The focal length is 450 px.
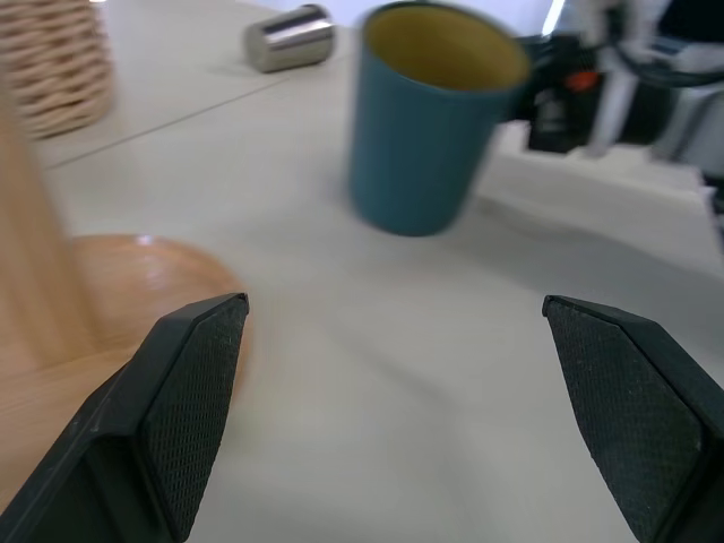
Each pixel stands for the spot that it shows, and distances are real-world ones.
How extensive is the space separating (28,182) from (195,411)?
0.091 metres

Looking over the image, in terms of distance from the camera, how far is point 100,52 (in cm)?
30.2

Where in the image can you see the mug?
[430,125]

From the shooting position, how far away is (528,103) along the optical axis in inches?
9.38

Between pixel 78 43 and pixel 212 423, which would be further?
pixel 78 43

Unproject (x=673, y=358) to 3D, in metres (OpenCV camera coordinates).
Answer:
(0.048, 0.013, 0.068)

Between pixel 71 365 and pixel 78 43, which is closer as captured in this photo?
pixel 71 365

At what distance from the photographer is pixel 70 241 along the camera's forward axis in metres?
0.136

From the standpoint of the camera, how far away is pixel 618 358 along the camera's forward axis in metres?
0.076

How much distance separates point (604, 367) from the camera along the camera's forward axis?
3.12 inches

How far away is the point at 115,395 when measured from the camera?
2.44 inches

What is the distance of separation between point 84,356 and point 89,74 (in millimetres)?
229

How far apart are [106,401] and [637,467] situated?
8.0 centimetres

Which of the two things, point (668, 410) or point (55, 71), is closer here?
point (668, 410)

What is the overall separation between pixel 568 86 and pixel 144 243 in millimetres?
222

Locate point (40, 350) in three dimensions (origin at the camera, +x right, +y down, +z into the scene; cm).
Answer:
(-11.7, 2.8, 16.1)

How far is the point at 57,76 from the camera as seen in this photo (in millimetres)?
279

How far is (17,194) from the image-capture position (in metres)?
0.120
